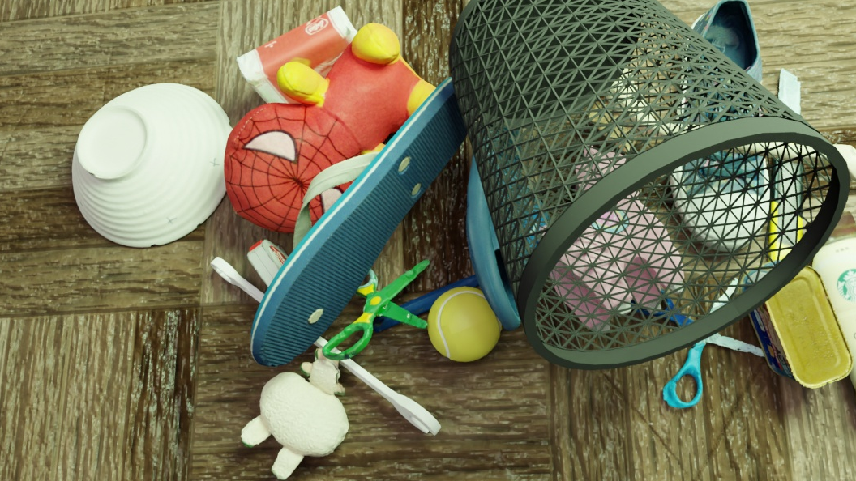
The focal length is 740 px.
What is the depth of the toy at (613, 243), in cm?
64.4
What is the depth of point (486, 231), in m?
0.614
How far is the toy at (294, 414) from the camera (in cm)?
65.8
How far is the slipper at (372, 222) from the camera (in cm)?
62.6
